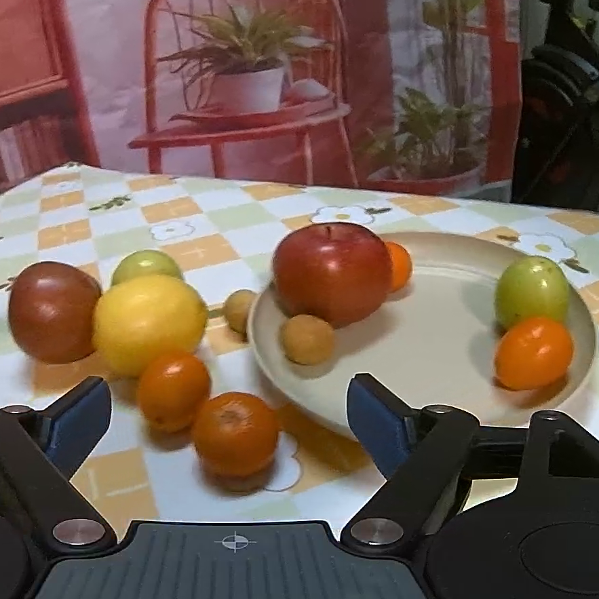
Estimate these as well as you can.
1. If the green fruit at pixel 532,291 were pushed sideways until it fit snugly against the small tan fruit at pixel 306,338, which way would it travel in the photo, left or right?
left
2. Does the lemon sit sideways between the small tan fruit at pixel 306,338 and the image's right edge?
no
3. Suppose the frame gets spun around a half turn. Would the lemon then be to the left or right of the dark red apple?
left
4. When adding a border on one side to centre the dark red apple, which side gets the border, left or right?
left
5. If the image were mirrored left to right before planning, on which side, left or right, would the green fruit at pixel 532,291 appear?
left
